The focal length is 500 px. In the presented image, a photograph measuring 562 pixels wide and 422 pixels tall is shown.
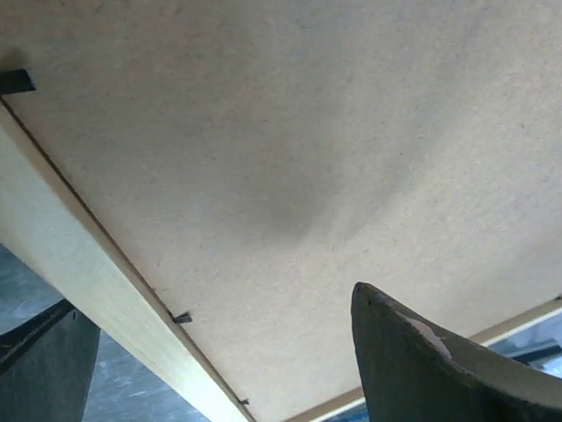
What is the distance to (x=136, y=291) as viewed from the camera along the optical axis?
0.128m

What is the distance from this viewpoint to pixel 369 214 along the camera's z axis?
0.159 meters

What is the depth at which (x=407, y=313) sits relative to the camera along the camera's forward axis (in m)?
0.116

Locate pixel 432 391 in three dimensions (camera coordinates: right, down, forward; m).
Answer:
(0.026, 0.032, 0.089)

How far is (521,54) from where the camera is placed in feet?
0.422

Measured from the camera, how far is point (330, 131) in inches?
4.76

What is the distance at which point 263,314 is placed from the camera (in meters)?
0.183

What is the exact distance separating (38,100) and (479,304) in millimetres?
257

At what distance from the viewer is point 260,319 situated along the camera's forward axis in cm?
18.4

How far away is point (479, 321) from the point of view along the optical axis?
0.309 metres

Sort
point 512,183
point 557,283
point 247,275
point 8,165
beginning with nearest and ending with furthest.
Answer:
1. point 8,165
2. point 247,275
3. point 512,183
4. point 557,283

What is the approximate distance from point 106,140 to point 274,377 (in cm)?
17.7

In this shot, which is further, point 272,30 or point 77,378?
point 77,378

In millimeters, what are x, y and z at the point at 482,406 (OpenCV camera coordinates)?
(28, 28, 72)

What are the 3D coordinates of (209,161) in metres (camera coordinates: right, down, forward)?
(-0.016, -0.011, 0.112)

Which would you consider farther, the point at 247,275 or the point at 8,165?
the point at 247,275

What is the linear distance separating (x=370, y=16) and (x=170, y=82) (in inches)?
1.62

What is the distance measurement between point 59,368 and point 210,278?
5.5cm

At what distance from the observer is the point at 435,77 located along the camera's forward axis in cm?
12.2

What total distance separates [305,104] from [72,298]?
0.242 feet

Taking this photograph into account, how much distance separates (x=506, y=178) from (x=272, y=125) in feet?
0.335

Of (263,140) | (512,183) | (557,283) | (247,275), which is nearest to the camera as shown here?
(263,140)
